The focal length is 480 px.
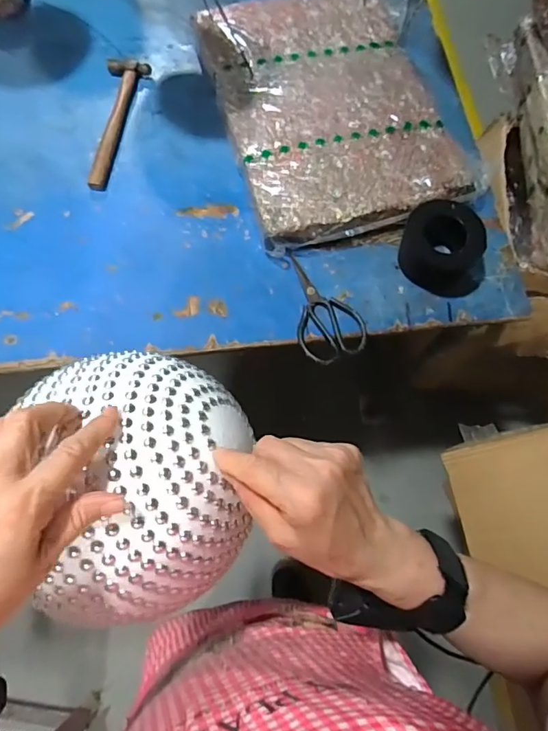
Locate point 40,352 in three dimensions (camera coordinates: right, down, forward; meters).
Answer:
(-0.330, -0.019, 0.688)

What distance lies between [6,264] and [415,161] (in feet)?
2.16

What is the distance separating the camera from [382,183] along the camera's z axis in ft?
2.47

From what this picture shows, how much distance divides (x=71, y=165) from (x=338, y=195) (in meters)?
0.45

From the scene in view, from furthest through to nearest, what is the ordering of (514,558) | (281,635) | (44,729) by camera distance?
(44,729) > (514,558) > (281,635)

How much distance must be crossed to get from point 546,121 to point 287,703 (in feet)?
3.16

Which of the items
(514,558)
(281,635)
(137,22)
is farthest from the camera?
(137,22)

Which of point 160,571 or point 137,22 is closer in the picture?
point 160,571

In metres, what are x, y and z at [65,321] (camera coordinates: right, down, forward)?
(-0.301, -0.064, 0.703)

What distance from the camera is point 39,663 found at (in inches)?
44.92

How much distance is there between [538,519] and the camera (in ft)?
2.32

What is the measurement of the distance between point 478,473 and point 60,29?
1.13 m

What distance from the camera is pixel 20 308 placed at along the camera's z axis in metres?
0.71

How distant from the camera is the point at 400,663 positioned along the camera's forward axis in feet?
1.43

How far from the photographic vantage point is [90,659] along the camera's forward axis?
118.6 cm

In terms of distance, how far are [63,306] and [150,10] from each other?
70.6cm

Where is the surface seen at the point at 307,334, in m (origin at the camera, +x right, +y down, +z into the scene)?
(0.051, -0.046, 0.709)

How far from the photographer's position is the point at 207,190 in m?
0.81

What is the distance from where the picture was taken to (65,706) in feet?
3.70

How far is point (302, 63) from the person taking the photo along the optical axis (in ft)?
2.77

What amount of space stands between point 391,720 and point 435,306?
60.1 centimetres

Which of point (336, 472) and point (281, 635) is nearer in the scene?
point (336, 472)

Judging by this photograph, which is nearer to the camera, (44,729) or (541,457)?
(541,457)
